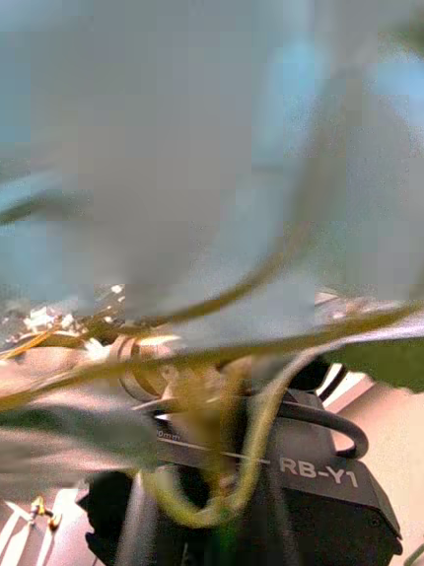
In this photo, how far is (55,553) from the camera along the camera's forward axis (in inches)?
92.78

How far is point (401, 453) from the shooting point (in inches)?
19.59

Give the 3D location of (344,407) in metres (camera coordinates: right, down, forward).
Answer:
(0.210, 0.198, 0.619)

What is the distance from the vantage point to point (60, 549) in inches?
92.86

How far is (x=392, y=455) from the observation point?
0.505m

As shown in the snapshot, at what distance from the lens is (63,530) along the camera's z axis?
2.497 metres

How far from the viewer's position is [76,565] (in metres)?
2.113

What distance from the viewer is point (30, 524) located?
8.991 feet

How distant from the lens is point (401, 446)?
1.656 feet

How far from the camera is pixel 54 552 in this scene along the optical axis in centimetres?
237.7
